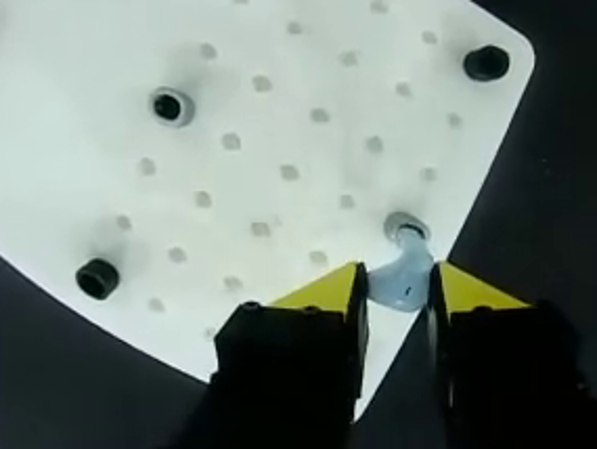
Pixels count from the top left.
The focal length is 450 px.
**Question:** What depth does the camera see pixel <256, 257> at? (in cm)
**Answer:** approximately 13.9 centimeters

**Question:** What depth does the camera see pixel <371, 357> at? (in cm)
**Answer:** approximately 14.9 centimeters

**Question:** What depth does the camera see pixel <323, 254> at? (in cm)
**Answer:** approximately 14.0 centimeters

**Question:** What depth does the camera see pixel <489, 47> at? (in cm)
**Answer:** approximately 12.0 centimeters

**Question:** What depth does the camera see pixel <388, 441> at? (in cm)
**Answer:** approximately 16.5 centimeters

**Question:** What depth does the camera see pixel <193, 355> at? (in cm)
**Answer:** approximately 14.5 centimeters

